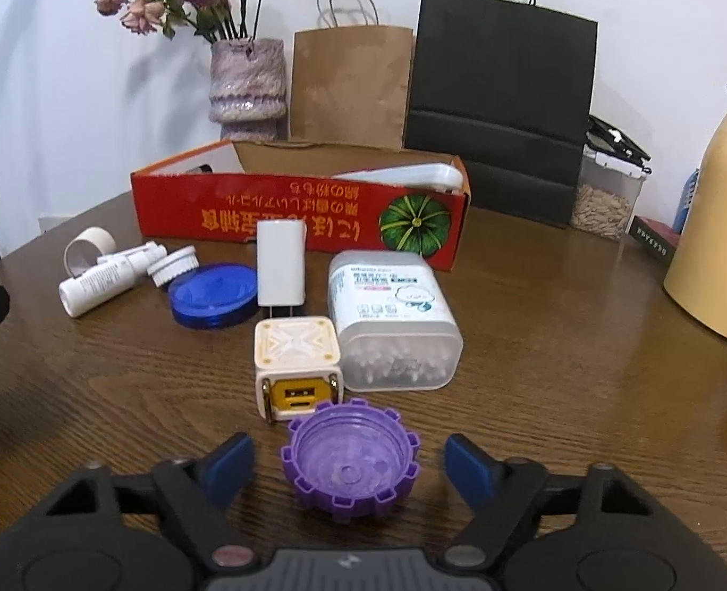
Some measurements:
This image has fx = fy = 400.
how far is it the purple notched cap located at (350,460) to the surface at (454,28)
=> 55.8 cm.
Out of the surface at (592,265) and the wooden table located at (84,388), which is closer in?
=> The wooden table located at (84,388).
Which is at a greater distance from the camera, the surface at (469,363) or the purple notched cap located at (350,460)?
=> The surface at (469,363).
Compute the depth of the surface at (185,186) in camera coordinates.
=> 34.0 cm.
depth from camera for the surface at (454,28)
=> 45.3 cm.
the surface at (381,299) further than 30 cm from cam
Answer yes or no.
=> No.
